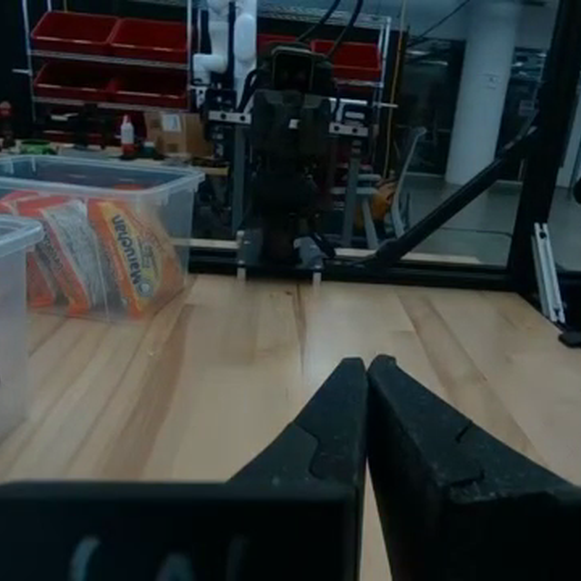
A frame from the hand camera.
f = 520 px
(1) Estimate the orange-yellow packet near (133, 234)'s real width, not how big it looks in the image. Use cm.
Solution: Somewhere near 6.9 centimetres.
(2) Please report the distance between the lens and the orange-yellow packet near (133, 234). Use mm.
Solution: 531 millimetres.
